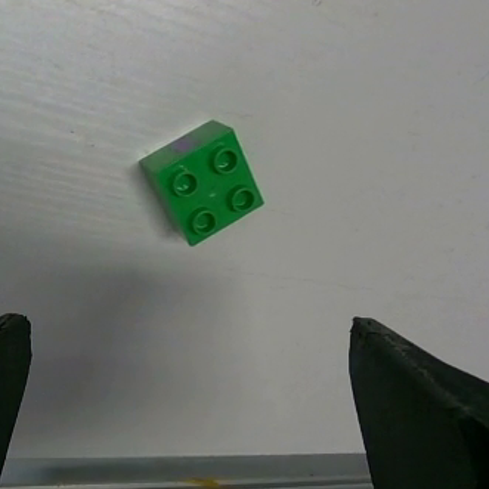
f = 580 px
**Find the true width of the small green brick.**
3.1 centimetres

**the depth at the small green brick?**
19.8 centimetres

